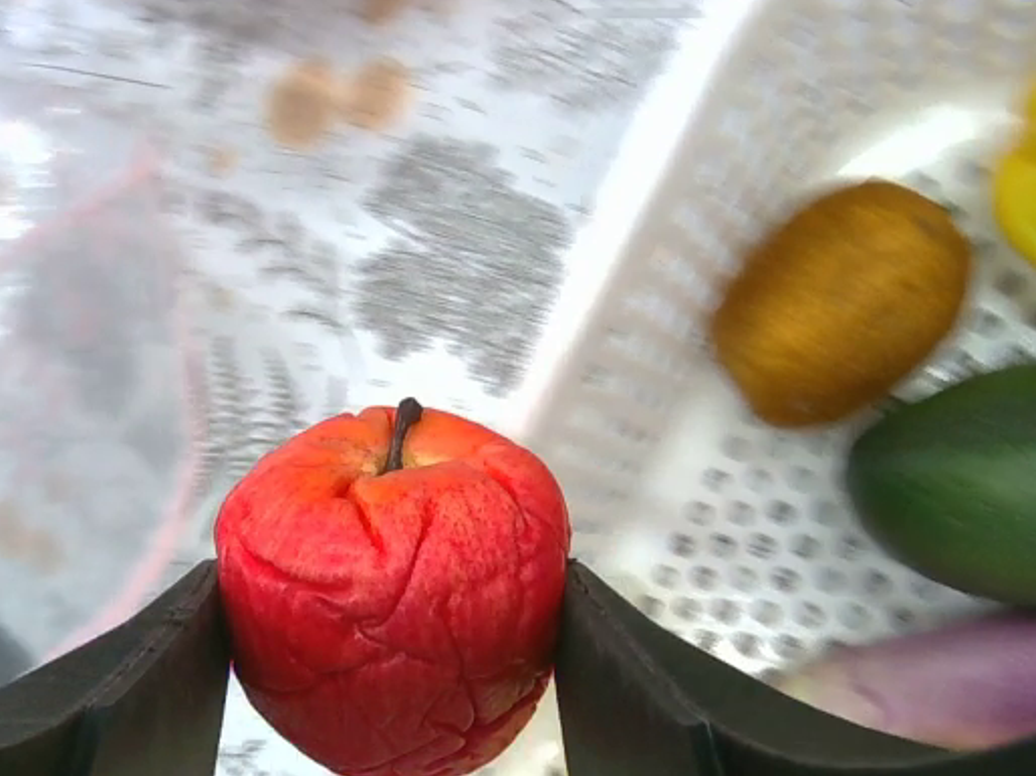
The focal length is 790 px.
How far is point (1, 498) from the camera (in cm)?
47.7
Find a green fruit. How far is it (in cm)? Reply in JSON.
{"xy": [948, 478], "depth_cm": 17.5}
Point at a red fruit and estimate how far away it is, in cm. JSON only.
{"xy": [392, 549], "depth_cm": 11.6}
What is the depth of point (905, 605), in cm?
22.7
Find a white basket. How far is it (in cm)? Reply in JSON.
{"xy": [710, 514], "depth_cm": 25.6}
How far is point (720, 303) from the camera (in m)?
0.222
